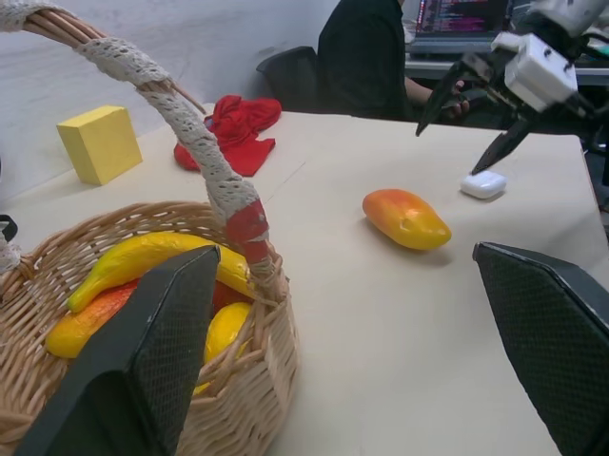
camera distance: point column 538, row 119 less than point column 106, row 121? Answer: Yep.
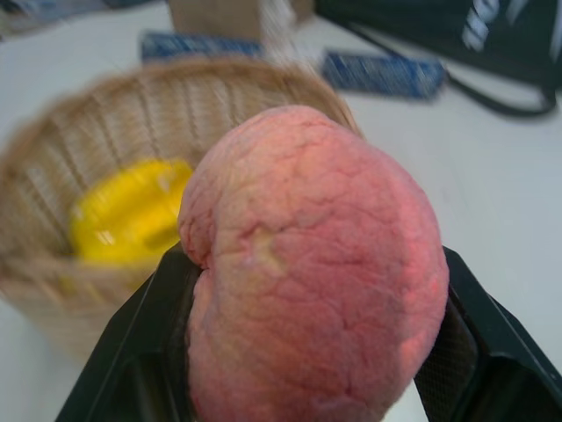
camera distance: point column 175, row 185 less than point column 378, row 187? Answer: Nope.
